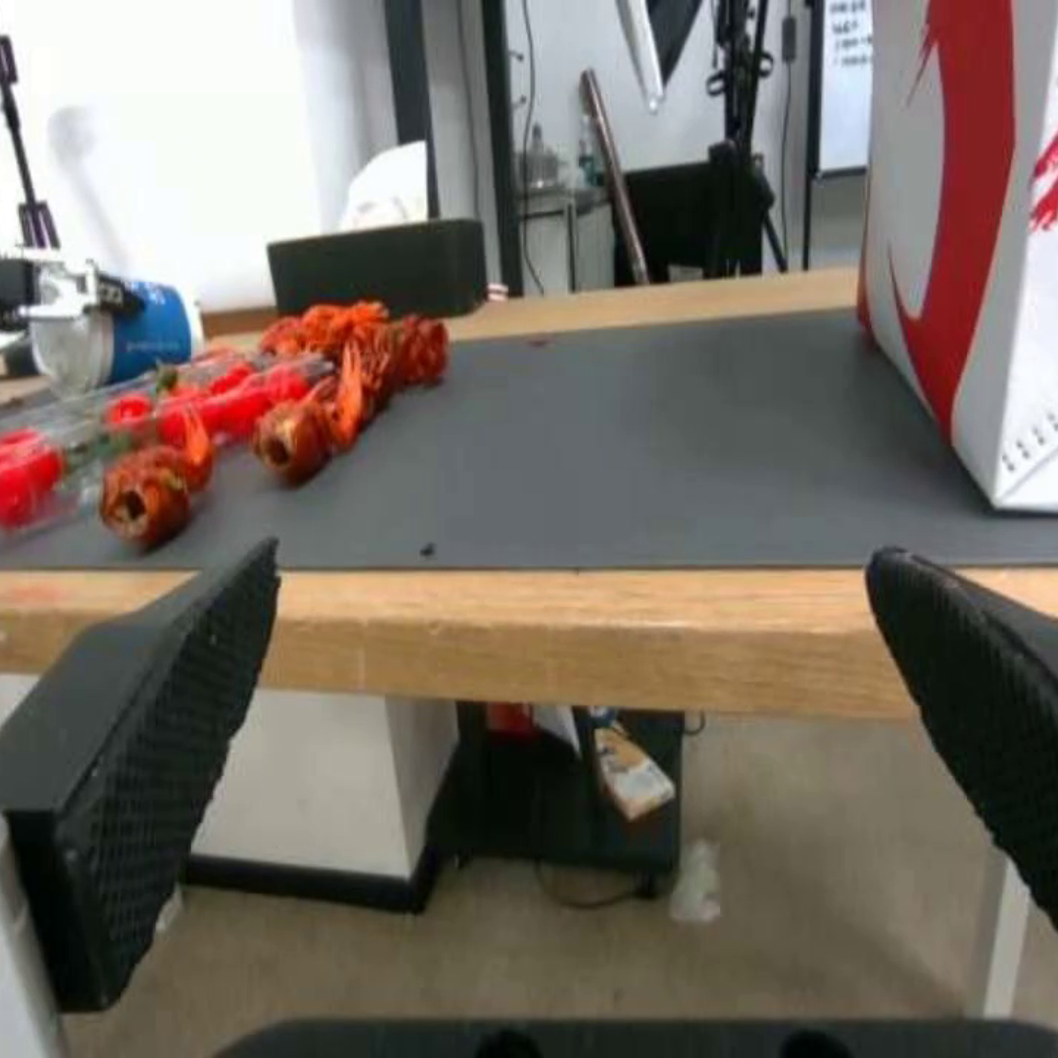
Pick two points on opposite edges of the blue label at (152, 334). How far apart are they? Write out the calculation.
Actual span: about 6.8 cm
Endpoints: (113, 331), (190, 337)
Span in pixels = sqrt((190 - 113)^2 + (337 - 331)^2) = 77 px
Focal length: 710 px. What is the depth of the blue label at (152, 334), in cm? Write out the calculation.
Distance from the camera = focal length * actual span / span in pixels = 710 * 6.8 / 77 = 62.7 cm
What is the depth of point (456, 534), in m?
0.284
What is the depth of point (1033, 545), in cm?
22.5
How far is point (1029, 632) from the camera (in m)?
0.085
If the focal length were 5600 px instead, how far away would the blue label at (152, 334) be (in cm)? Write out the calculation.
Distance from the camera = focal length * actual span / span in pixels = 5600 * 6.8 / 77 = 494.5 cm
